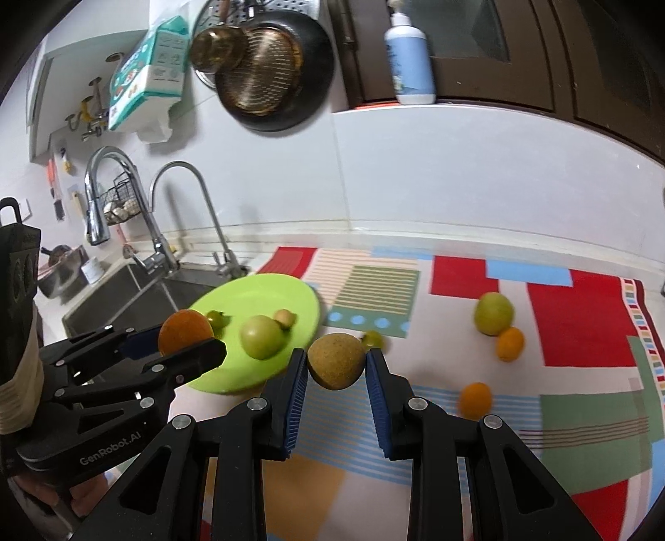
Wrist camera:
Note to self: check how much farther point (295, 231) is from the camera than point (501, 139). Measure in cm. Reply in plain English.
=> 22.8 cm, approximately.
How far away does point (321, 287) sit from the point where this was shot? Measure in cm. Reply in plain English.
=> About 39.3 cm from the camera.
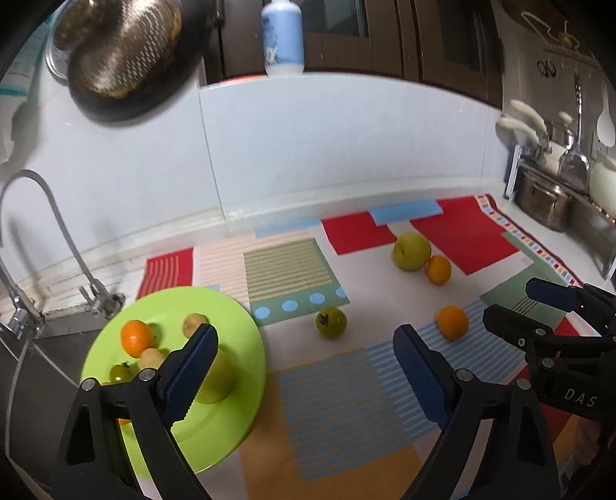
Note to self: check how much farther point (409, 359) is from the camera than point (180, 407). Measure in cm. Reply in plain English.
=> 2.4 cm, approximately.
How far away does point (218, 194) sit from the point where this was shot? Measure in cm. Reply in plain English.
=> About 33.5 cm from the camera.
